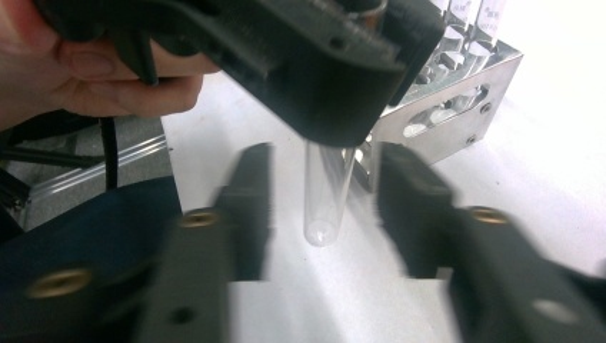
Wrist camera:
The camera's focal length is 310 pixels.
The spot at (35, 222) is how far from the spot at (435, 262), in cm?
146.5 centimetres
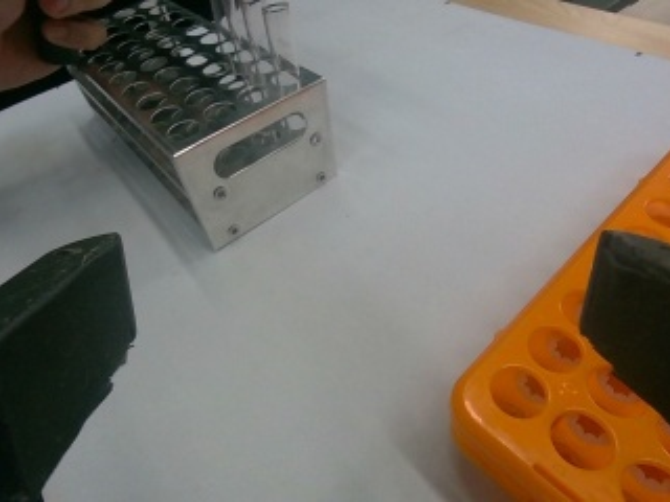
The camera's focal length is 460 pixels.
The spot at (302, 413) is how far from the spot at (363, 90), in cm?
27.9 centimetres
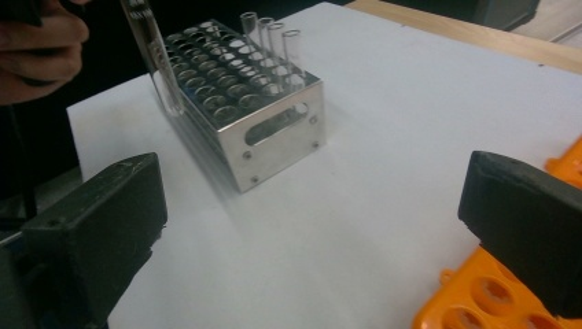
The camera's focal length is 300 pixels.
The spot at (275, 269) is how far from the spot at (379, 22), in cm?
44.0 centimetres
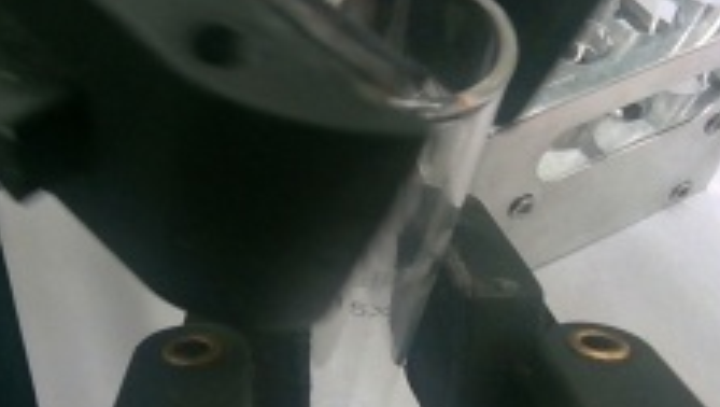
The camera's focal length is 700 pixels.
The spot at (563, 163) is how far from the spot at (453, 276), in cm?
11.8 centimetres
